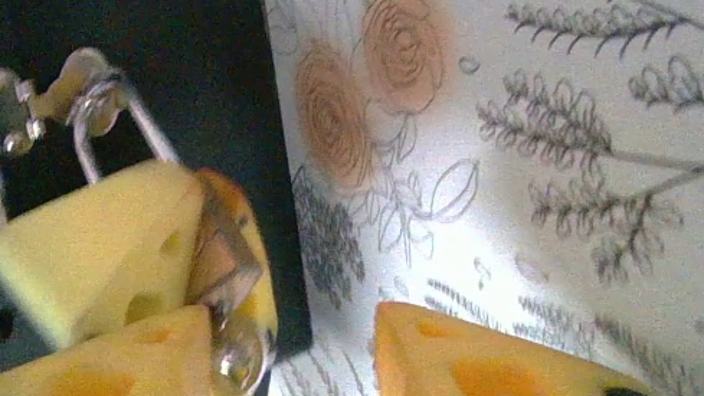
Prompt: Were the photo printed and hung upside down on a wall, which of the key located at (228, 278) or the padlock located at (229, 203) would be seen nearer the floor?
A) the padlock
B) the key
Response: A

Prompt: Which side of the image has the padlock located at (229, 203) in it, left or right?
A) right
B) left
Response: B

